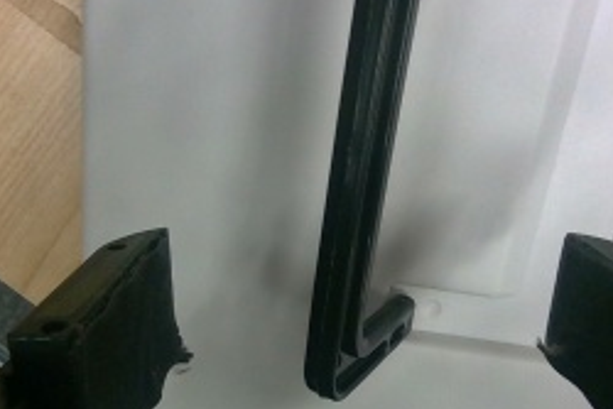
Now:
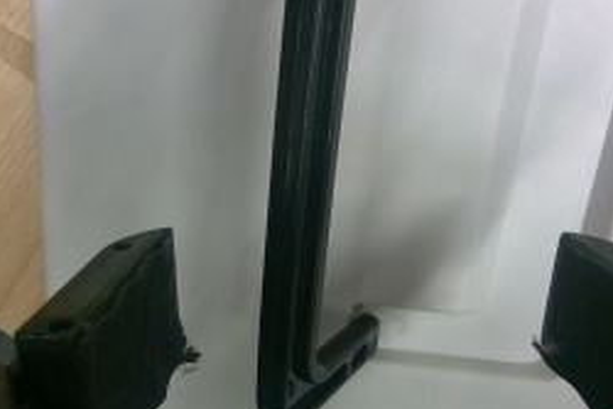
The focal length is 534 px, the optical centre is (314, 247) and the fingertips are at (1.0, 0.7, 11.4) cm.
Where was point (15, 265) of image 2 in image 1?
[48, 237]
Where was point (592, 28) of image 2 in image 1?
out of view
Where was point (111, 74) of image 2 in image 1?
[160, 48]
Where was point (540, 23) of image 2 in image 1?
[593, 4]
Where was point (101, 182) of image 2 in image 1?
[145, 155]
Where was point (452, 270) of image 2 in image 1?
[489, 254]
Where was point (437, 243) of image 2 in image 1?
[477, 227]
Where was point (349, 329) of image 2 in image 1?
[385, 309]
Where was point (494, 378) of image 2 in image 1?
[523, 363]
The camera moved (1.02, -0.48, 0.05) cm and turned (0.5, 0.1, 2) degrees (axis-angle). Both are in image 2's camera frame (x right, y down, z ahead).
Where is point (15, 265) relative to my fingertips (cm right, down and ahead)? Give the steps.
Match in image 1: (48, 237)
Lens distortion: small
Corrected for the turn = (48, 237) rotated by (-0.5, -0.1, -2) degrees = (47, 251)
Disparity in x = 47 - 15 = 32 px
Pixels from centre = 47 - 314 = -267 px
Depth = (focal length · move right - pixels from centre · move ahead) / disparity = (534 · 1.02 - (-267) · 0.05) / 32 = (544.68 - (-13.35)) / 32 = 558.03 / 32 = 17.4 cm
Right of the camera = (x - centre x) · depth / focal length = (15 - 314) · 17.4 / 534 = -9.7 cm
Down from the camera = (y - centre y) · depth / focal length = (265 - 247) · 17.4 / 534 = 0.6 cm
Offset = (right, down, depth) - fingertips = (-9.7, 0.6, 17.4) - (1.0, 0.7, 11.4) = (-10.7, -0.1, 6.0) cm
Between the fingers? no
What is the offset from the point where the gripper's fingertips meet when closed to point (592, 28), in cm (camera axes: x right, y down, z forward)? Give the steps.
Match in image 1: out of view, so can't triangulate
Depth by eye ≈ 12.4 cm
Right of the camera = (x - centre x) · depth / focal length = (592 - 314) · 12.4 / 534 = 6.5 cm
Down from the camera = (y - centre y) · depth / focal length = (28 - 247) · 12.4 / 534 = -5.1 cm
Offset = (right, down, depth) - fingertips = (6.5, -5.1, 12.4) - (1.0, 0.7, 11.4) = (5.5, -5.8, 1.0) cm
Between the fingers? no
